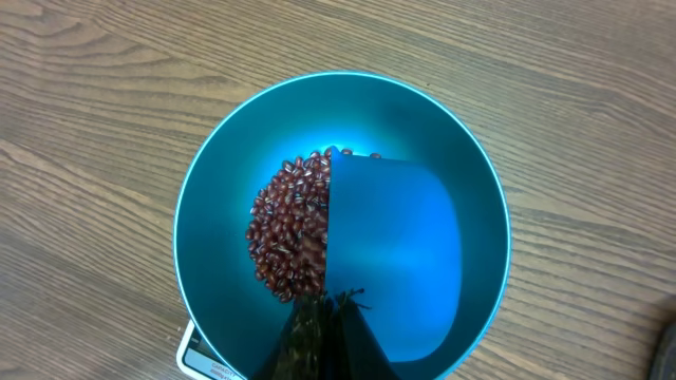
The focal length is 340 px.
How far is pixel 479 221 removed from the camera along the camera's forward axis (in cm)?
18.0

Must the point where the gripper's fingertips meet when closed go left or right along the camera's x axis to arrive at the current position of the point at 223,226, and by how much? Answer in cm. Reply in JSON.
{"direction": "left", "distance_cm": 6.7}

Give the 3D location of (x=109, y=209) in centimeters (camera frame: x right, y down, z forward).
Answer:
(-18.7, 1.7, 28.1)

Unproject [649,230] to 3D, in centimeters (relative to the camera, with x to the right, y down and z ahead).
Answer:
(23.6, 3.2, 25.5)

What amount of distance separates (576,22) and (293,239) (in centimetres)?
28.4

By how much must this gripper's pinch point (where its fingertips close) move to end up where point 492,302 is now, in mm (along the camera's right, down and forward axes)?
(74, 19, 65)

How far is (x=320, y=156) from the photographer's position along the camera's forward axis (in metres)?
0.228

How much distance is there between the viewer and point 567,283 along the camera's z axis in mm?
255

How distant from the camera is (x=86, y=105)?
0.957 feet

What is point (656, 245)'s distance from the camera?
0.254m

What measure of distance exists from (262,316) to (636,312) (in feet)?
0.884

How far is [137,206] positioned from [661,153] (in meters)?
0.416

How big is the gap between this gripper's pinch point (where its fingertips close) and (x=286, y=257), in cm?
12.4

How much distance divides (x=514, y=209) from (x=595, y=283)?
0.079 metres

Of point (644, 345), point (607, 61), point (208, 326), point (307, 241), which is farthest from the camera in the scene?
point (607, 61)

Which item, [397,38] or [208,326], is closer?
[208,326]

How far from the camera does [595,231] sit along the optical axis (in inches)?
10.14

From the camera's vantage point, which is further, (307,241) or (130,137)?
(130,137)

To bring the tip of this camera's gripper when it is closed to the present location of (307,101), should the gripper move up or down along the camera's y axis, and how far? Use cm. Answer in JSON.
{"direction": "up", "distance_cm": 8.4}

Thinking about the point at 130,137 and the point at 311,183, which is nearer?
the point at 311,183

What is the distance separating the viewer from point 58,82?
11.63 inches

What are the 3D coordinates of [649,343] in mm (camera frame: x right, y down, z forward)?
(228, 113, 247)

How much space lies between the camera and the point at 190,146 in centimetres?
28.3

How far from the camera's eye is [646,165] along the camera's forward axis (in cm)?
26.1

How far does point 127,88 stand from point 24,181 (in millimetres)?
117

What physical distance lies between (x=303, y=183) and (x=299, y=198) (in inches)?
0.43

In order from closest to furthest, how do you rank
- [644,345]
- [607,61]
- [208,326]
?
1. [208,326]
2. [644,345]
3. [607,61]
